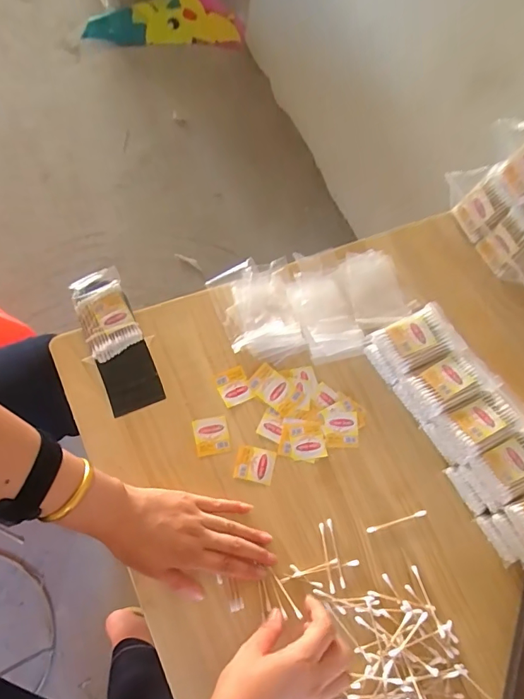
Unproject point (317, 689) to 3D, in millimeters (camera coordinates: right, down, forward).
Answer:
(48, 290, 346)

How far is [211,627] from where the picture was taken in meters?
0.408

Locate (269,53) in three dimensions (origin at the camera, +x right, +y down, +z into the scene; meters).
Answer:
(0.001, -0.777, 1.487)

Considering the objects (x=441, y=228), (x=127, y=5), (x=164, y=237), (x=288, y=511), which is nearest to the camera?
(x=288, y=511)

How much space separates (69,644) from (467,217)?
0.979m

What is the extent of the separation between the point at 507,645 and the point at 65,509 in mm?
472

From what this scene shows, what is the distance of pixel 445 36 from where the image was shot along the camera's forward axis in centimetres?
118.3

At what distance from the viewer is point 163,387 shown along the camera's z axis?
1.733ft

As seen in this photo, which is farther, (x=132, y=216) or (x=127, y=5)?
(x=127, y=5)

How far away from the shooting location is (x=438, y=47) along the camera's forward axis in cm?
119.9

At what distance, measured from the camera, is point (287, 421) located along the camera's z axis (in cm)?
53.4

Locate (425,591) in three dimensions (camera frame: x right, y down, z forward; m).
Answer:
(0.171, 0.262, 0.467)

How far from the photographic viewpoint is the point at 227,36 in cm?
155.5

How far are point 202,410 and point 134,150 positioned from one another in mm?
1030

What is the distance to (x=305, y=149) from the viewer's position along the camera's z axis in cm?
141.4

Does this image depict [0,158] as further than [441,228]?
Yes

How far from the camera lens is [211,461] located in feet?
1.631

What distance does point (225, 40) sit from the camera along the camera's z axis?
1553 mm

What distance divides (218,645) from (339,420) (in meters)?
0.280

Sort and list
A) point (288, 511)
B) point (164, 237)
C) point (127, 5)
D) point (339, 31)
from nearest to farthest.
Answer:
point (288, 511)
point (164, 237)
point (339, 31)
point (127, 5)

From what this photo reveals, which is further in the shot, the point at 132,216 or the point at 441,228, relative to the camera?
the point at 132,216

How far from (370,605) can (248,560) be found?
0.139 metres

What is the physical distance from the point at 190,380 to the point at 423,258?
357 millimetres
